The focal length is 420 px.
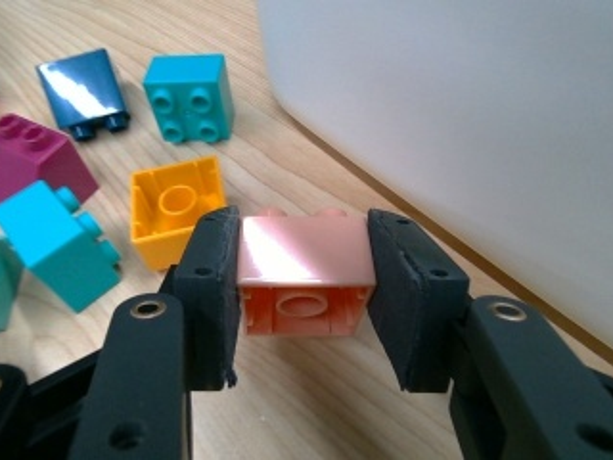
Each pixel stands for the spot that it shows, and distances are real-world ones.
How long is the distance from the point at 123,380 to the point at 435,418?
0.09 meters

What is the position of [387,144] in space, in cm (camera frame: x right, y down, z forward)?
(2.6, -2.8, 13.7)

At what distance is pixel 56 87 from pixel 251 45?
0.351 ft

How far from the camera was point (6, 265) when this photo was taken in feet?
0.46

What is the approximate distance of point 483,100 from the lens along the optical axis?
9.9 cm

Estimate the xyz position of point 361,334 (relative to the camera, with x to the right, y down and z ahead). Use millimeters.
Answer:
(16, 32, 128)

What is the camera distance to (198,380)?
3.09 inches

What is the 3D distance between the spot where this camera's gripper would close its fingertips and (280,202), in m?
0.06

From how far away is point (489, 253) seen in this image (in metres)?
0.13

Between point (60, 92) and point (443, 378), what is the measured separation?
18.7 cm

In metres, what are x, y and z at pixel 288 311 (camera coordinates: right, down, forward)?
(-0.005, 0.020, 0.104)

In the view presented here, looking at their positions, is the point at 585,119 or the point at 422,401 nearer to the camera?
the point at 585,119

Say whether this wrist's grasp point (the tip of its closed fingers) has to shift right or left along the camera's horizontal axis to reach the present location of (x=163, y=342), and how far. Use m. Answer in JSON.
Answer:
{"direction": "left", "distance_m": 0.020}

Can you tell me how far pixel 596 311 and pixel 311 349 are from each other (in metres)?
0.08

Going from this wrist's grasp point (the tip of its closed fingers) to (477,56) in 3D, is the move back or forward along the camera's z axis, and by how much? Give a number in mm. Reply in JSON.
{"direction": "back", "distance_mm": 19}

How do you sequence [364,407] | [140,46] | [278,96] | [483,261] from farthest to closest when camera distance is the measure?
[140,46]
[278,96]
[483,261]
[364,407]

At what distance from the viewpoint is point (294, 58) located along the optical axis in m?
0.15

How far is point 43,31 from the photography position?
0.832ft

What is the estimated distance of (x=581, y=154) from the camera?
8.9 centimetres

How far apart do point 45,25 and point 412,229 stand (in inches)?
11.34

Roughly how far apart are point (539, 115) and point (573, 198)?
0.02 m

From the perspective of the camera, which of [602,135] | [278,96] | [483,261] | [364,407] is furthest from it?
[278,96]

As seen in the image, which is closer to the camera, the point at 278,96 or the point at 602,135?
the point at 602,135

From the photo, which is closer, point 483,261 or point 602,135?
point 602,135

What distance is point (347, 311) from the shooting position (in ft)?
0.36

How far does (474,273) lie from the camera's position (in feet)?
0.47

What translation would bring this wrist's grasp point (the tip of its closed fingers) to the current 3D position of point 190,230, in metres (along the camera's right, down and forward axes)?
(-0.035, -0.006, 0.017)
